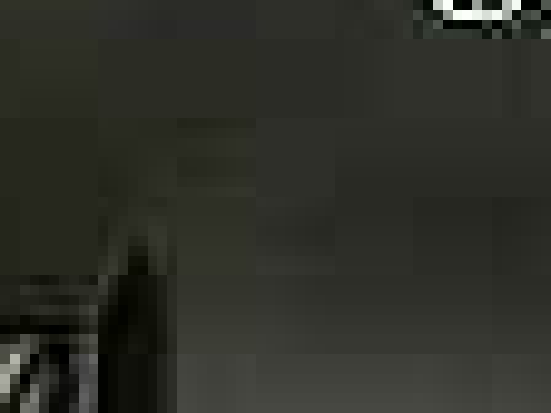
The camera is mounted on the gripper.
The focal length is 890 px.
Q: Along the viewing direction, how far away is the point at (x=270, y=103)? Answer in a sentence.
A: The point at (x=270, y=103) sits about 431 millimeters away.
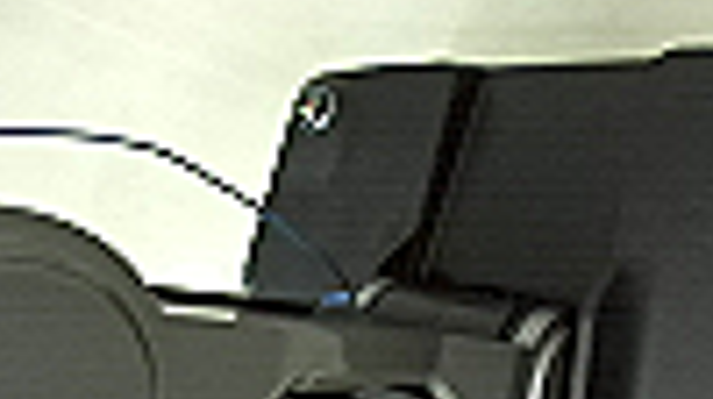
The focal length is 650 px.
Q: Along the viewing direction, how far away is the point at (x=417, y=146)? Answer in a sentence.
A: The point at (x=417, y=146) sits about 653 millimeters away.
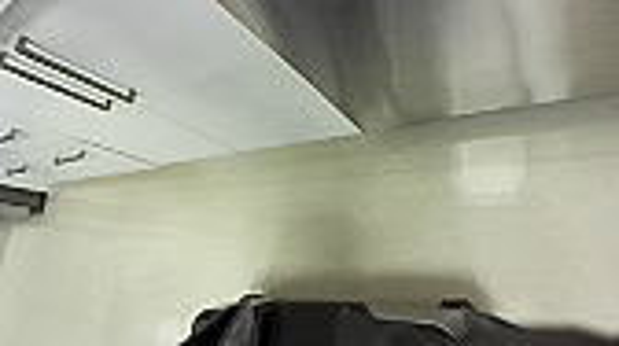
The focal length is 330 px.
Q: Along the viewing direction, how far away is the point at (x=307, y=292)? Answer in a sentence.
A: The point at (x=307, y=292) sits about 1016 millimeters away.
